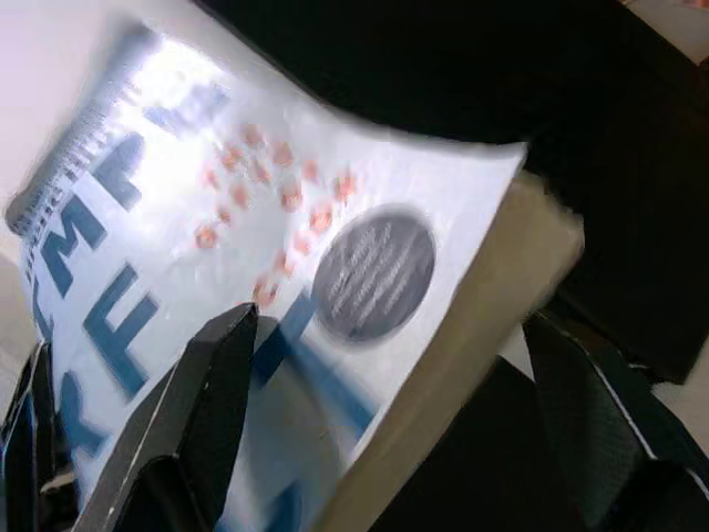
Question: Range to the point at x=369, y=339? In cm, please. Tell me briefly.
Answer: 9.8 centimeters, roughly.

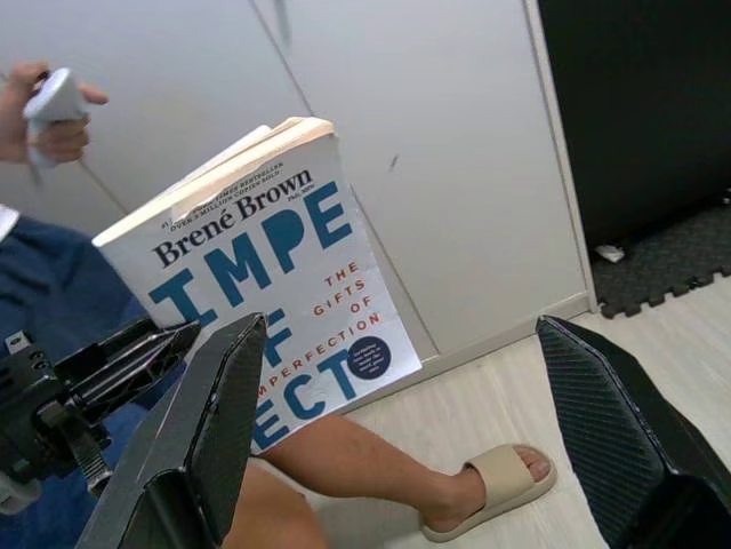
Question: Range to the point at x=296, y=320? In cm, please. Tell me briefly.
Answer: 30.1 centimeters, roughly.

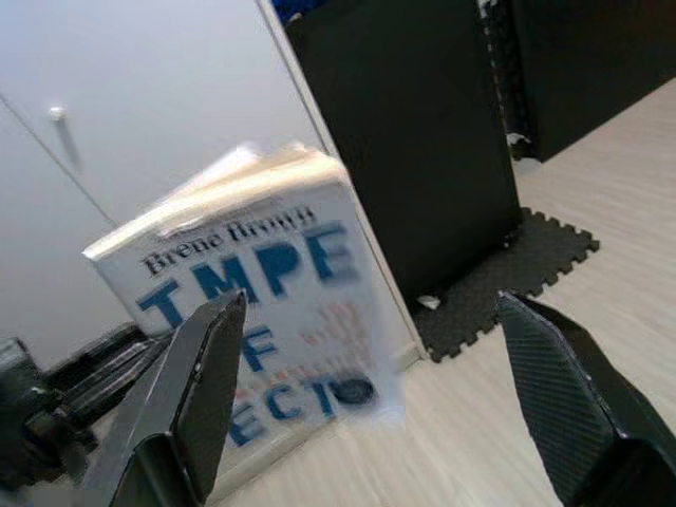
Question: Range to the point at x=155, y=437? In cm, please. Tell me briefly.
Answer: 6.5 centimeters, roughly.

